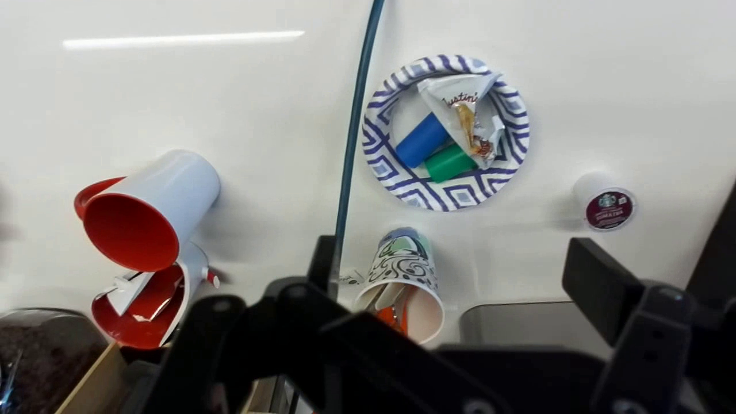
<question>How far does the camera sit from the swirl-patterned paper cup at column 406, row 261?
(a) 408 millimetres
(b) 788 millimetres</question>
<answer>(a) 408 millimetres</answer>
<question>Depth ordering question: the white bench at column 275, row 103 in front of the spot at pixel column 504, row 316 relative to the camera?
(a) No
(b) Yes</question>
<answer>(b) Yes</answer>
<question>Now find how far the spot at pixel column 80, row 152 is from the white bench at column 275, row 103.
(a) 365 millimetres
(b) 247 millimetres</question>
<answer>(b) 247 millimetres</answer>
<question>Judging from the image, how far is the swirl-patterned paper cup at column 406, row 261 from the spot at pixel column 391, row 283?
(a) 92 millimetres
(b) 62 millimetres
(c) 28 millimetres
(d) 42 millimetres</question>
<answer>(c) 28 millimetres</answer>
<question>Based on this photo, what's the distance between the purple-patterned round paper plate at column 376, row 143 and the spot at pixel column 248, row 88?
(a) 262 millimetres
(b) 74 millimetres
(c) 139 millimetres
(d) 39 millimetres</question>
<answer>(c) 139 millimetres</answer>
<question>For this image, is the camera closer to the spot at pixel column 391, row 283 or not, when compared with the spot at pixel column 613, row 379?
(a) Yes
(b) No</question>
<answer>(b) No</answer>
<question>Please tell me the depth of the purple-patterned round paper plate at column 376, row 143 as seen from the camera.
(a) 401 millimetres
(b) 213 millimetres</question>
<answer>(a) 401 millimetres</answer>
